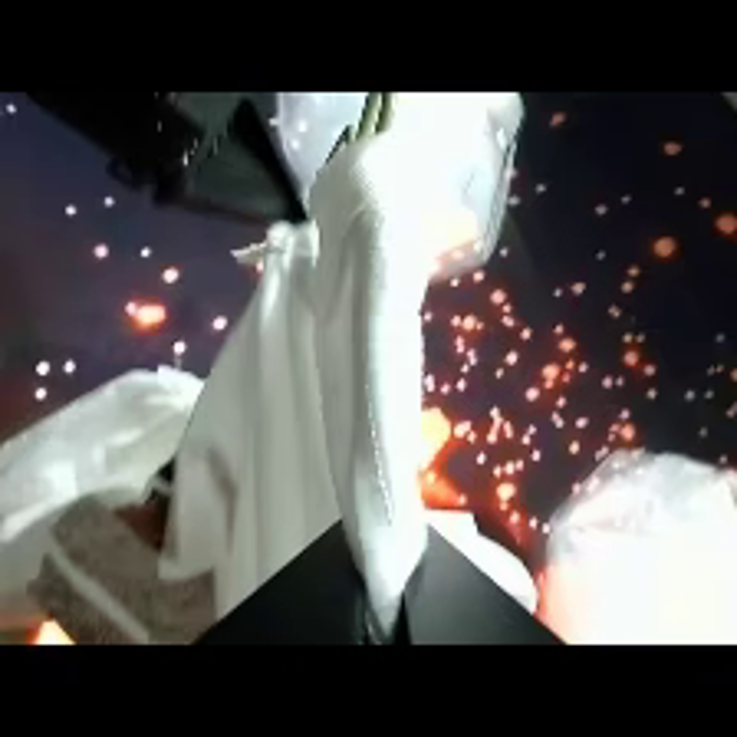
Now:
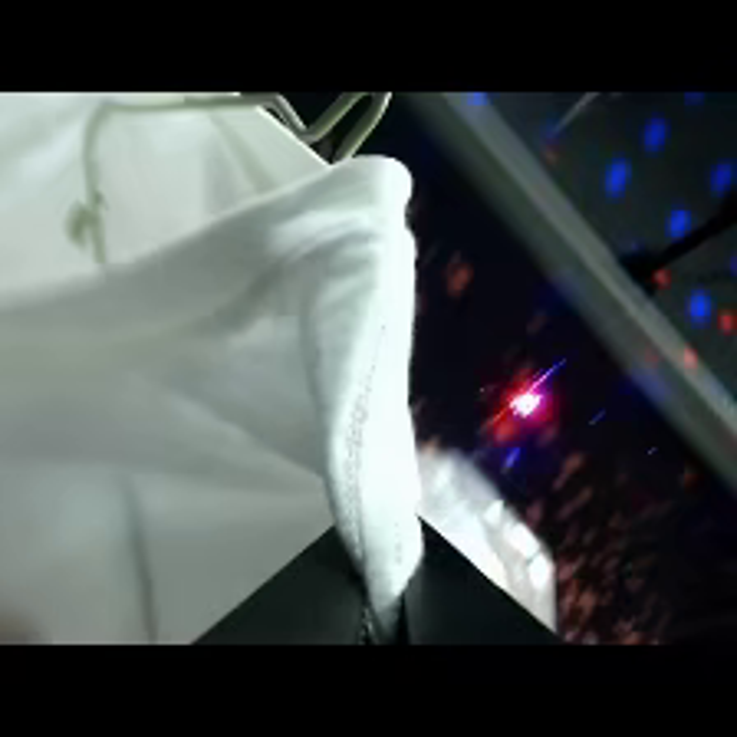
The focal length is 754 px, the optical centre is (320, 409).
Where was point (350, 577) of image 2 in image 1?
on the gripper
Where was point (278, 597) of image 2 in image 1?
on the gripper
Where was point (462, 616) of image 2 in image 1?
on the gripper
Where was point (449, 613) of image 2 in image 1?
on the gripper
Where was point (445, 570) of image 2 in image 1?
on the gripper
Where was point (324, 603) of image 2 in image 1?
on the gripper
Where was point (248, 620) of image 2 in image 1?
on the gripper
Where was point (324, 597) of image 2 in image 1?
on the gripper
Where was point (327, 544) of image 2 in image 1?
on the gripper
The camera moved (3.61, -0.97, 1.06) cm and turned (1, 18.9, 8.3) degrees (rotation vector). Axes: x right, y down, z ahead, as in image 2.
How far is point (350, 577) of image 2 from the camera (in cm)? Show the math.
Match in image 1: it moves with the camera, so can't triangulate
Estimated depth ≈ 12.7 cm
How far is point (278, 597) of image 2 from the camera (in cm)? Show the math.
Match in image 1: it moves with the camera, so can't triangulate
Estimated depth ≈ 11.6 cm
